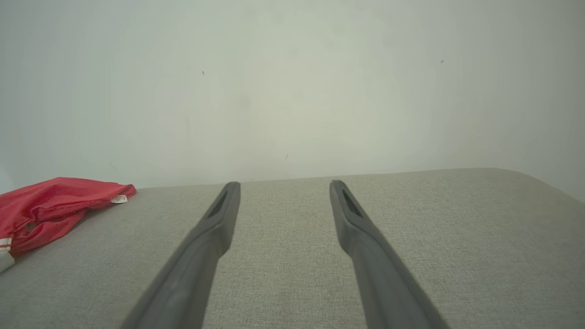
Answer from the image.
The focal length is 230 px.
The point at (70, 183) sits 43cm from the camera.
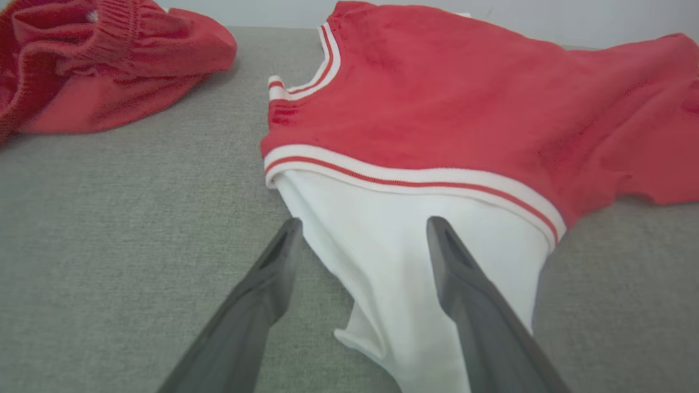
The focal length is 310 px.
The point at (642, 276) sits 15cm from the camera.
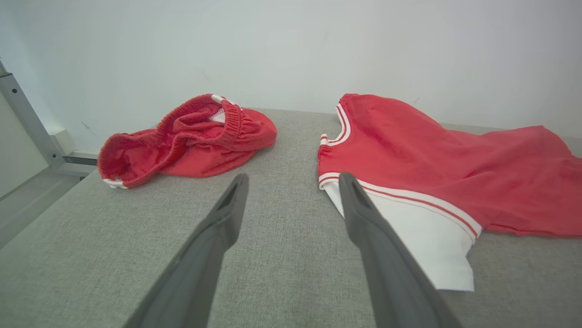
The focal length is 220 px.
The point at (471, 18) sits 49cm from the camera.
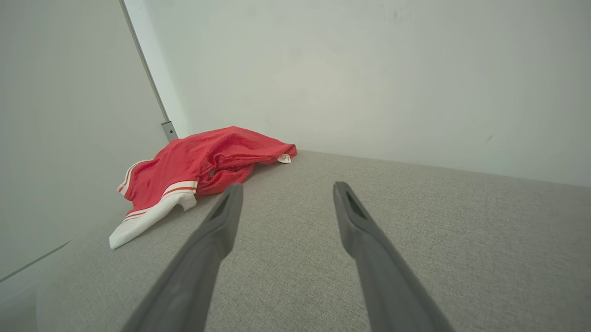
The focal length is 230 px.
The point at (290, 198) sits 32cm from the camera.
